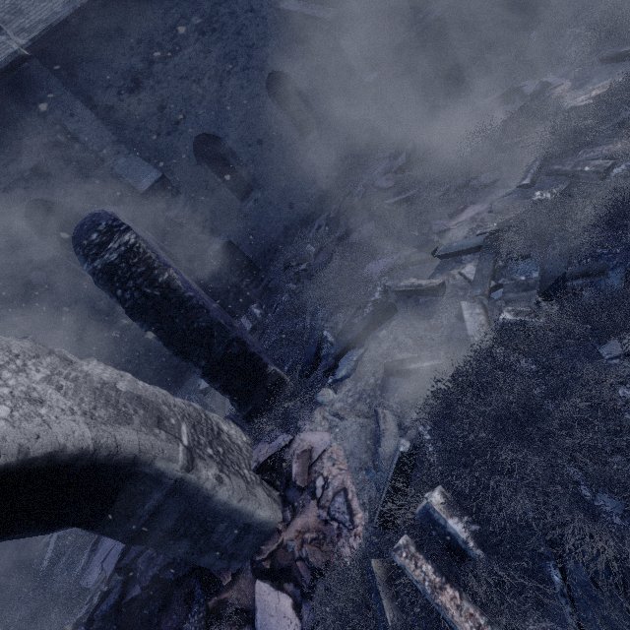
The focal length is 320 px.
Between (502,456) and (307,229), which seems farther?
(307,229)

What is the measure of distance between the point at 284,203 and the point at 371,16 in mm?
6381

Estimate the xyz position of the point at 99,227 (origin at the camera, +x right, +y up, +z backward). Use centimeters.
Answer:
(-332, 134, -486)

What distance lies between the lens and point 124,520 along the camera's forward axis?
2.80m

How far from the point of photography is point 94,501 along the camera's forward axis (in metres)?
2.60

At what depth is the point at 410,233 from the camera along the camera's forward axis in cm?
588

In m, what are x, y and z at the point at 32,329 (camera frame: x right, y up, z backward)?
(-6.02, -0.30, -6.72)

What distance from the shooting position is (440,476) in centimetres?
267

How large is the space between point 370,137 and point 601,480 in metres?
10.8

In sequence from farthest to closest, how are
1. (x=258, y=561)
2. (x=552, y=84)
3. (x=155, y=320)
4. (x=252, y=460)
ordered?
(x=552, y=84) → (x=155, y=320) → (x=252, y=460) → (x=258, y=561)

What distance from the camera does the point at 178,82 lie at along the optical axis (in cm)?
804

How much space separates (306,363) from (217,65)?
8432mm

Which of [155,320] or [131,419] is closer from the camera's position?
[131,419]

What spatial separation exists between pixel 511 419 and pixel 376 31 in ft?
40.7

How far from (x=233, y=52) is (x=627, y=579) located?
11570mm

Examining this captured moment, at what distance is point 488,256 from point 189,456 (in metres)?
4.26

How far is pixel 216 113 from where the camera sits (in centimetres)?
855

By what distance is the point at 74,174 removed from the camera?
23.5 feet

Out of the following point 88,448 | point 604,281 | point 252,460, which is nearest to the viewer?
point 88,448

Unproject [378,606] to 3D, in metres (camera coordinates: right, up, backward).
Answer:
(0.47, -2.17, -2.34)

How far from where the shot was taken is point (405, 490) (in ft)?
9.59

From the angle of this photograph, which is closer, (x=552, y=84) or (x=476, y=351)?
(x=476, y=351)

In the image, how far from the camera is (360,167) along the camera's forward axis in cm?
1083
